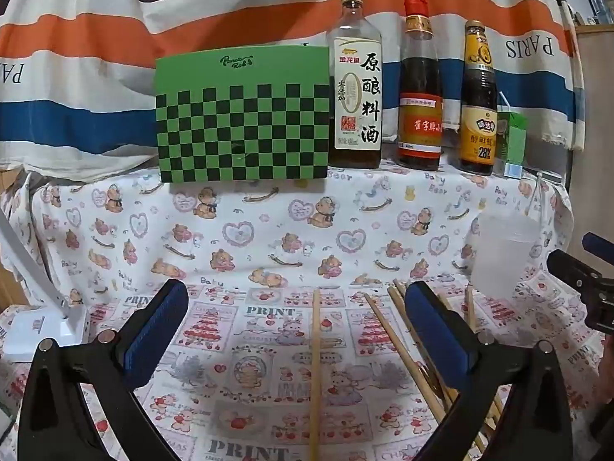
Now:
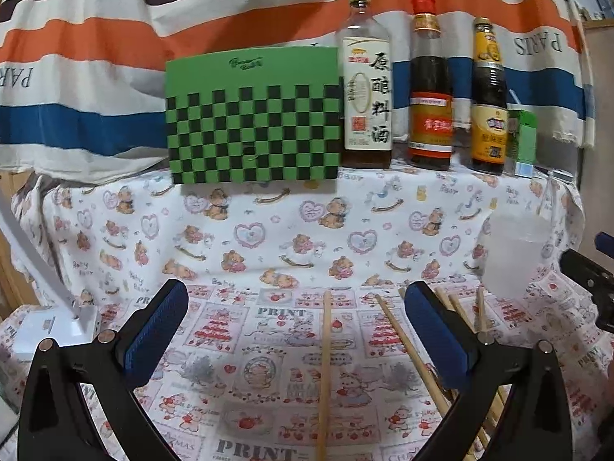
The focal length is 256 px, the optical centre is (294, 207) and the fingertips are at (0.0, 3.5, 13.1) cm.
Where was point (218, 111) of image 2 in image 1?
[208, 109]
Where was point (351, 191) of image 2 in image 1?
[340, 191]
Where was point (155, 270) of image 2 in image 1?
[144, 269]
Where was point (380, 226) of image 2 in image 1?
[369, 225]
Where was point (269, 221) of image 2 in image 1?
[258, 220]
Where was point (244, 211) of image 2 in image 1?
[233, 210]
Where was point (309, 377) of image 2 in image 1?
[299, 376]
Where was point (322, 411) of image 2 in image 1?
[314, 410]
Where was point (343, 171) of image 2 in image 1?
[332, 171]
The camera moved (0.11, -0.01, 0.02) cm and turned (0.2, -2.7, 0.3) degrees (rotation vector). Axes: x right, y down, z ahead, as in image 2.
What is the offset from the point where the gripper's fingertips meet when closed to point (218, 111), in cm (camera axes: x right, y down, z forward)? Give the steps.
In image 1: (208, 109)
Lens distortion: too large to triangulate
Depth ≈ 22.6 cm
Right of the camera ≈ -7.3 cm
Down from the camera ≈ -9.2 cm
From the fingertips = (right, down, depth) − fingertips = (-7.3, -9.2, 22.6) − (0.0, 3.5, 13.1) = (-7.3, -12.7, 9.5) cm
Between the fingers? no
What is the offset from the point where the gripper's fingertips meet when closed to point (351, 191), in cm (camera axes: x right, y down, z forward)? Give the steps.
In image 1: (340, 191)
Lens distortion: small
With the camera's turn undone = (340, 191) rotated by (-0.2, 2.7, -0.3) degrees = (352, 191)
Disparity in x = 352 − 351 = 1 px, too small to triangulate
Depth ≈ 27.8 cm
Right of the camera = (x − centre x) × depth ÷ focal length = (351 − 294) × 27.8 ÷ 256 = 6.2 cm
Down from the camera = (y − centre y) × depth ÷ focal length = (191 − 207) × 27.8 ÷ 256 = -1.7 cm
From the fingertips = (right, down, depth) − fingertips = (6.2, -1.7, 27.8) − (0.0, 3.5, 13.1) = (6.2, -5.2, 14.7) cm
Between the fingers? no
